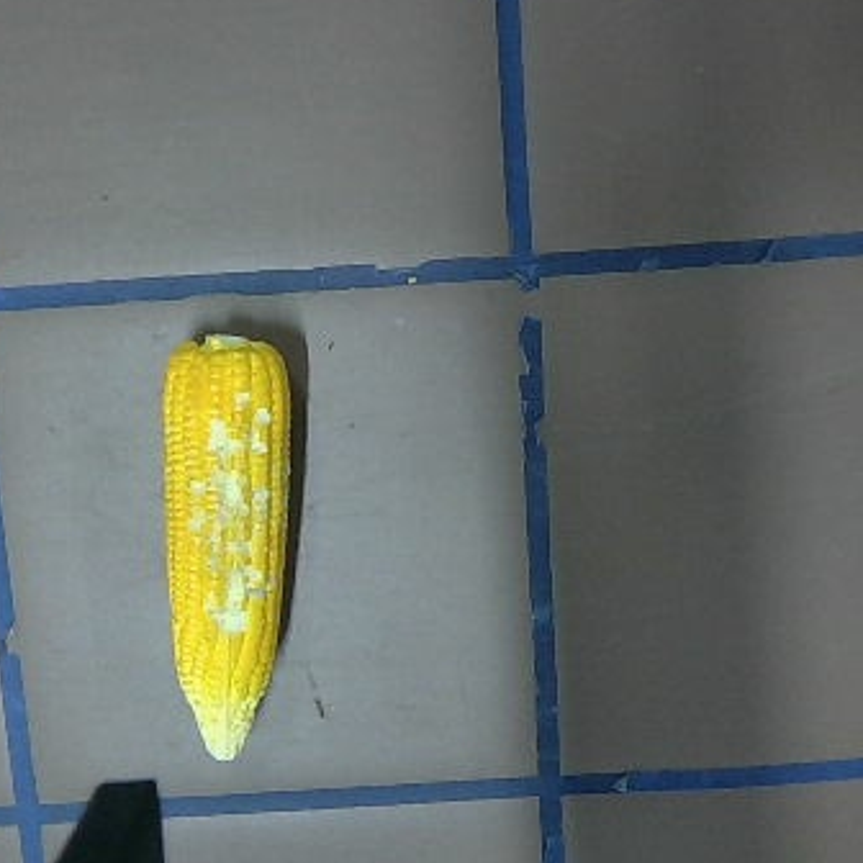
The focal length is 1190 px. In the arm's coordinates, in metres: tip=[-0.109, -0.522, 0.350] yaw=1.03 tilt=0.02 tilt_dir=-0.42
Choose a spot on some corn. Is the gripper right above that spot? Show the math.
Corn: pixel (224, 383)
Spot straight below the gripper: (456, 403)
Error right in the image: about -0.091 m
Error up in the image: about 0.016 m
Image right, in the arm's axes = (cos(yaw), sin(yaw)) = (cos(1.03), sin(1.03)) = (0.515, 0.857)
Image up, in the arm's axes = (-sin(yaw), cos(yaw)) = (-0.857, 0.515)
Move = error right * image right + error up * image up = -0.091 * (0.515, 0.857) + 0.016 * (-0.857, 0.515) = (-0.061, -0.070) m
New position = tip + move = (-0.109, -0.522) + (-0.061, -0.070) = (-0.170, -0.592) m
Distance to move = sqrt((-0.061)^2 + (-0.070)^2) = 0.093 m
Lined up (within 0.02 m)? 0.093 >= 0.02, so no
